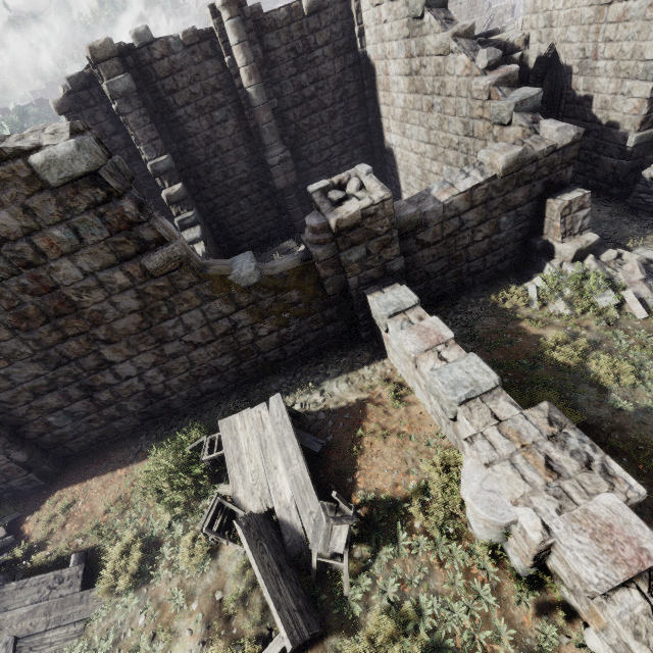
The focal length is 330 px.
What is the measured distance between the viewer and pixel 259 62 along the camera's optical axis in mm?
11914

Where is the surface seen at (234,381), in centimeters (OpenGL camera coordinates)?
(-235, -139, -832)

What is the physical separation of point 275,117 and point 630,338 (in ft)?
44.1

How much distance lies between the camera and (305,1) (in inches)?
451

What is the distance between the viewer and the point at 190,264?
6.28 metres

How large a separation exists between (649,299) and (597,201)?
557cm

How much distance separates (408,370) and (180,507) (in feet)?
17.0

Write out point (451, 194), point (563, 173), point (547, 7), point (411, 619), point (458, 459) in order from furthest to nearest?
point (547, 7)
point (563, 173)
point (451, 194)
point (458, 459)
point (411, 619)

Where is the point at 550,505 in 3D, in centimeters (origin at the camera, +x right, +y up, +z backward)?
(242, -194, -353)

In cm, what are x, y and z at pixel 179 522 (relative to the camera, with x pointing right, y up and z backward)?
(-272, -363, -603)

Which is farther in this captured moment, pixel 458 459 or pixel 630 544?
pixel 458 459

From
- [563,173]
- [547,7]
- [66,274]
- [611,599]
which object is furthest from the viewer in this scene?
[547,7]

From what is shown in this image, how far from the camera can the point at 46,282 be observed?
569cm

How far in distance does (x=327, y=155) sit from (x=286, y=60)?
3669mm

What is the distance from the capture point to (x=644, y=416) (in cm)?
522

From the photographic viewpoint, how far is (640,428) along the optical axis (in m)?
5.12

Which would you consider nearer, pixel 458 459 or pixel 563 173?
pixel 458 459

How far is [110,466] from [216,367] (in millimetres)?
3335

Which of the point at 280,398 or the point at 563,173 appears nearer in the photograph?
the point at 280,398

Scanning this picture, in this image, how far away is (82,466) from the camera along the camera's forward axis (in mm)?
7887

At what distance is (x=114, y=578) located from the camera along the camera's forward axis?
18.4 feet

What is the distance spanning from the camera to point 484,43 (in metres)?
12.4

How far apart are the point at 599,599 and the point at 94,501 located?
340 inches
